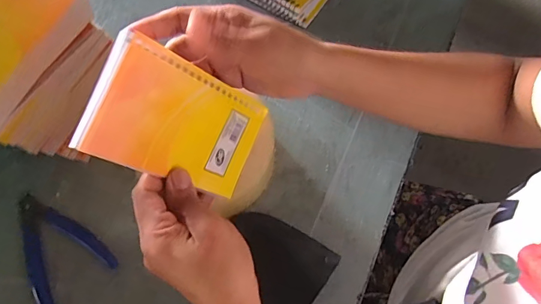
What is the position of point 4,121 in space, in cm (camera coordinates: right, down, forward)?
(-21.1, -2.5, 33.3)

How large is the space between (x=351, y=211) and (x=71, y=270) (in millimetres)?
267

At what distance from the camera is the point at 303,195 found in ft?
1.366

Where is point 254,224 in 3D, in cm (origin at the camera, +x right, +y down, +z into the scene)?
(-1.4, 6.5, 37.7)

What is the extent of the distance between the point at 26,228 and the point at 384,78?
35.7 centimetres

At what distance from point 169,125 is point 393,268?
0.371 meters

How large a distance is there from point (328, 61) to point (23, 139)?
0.916ft

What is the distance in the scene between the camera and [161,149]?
0.955ft

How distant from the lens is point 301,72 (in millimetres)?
297

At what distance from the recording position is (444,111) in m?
0.357

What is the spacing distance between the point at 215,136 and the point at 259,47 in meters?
0.083

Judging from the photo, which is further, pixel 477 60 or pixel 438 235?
pixel 438 235

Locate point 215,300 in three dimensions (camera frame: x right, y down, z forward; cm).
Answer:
(-3.5, 9.5, 27.0)

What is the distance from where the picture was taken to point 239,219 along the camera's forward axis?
378mm

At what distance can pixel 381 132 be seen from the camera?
0.436 metres

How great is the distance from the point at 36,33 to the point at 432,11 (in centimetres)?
43.8

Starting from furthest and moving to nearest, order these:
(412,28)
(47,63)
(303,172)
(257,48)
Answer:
(412,28) > (303,172) > (47,63) > (257,48)

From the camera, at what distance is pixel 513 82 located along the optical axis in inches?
14.06

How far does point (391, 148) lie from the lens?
43.3 cm

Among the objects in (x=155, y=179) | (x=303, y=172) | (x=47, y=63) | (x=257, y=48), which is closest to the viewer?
(x=257, y=48)

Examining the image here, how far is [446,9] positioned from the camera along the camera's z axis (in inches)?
20.42

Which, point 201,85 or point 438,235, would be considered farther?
point 438,235

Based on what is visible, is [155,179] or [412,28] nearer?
[155,179]
